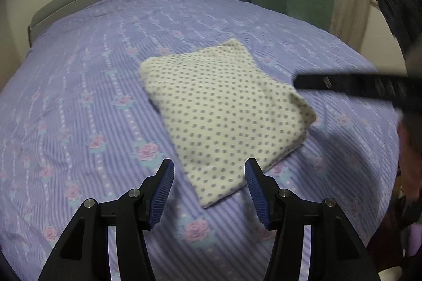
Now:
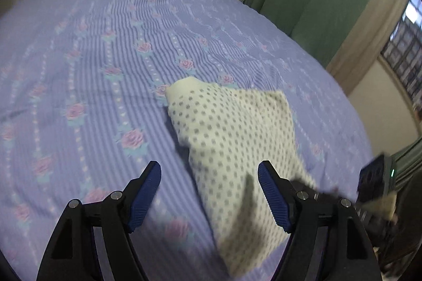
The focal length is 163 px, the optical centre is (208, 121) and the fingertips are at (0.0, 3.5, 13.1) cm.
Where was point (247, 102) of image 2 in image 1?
[206, 56]
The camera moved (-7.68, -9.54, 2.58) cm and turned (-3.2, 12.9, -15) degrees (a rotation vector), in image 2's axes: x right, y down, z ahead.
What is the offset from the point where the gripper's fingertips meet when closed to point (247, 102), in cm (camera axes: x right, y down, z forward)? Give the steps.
In image 1: (206, 56)
Lens distortion: too large to triangulate
Depth ≈ 18.5 cm
Right of the camera = (x − centre x) × depth / focal length = (247 − 208) × 18.5 / 163 = 4.4 cm
Down from the camera = (y − centre y) × depth / focal length = (102 − 121) × 18.5 / 163 = -2.2 cm
Offset = (right, down, depth) − fingertips = (4.4, -2.2, 18.5) − (0.0, 3.5, 13.1) = (4.4, -5.7, 5.4) cm
Would the fingertips close on that exact spot? no
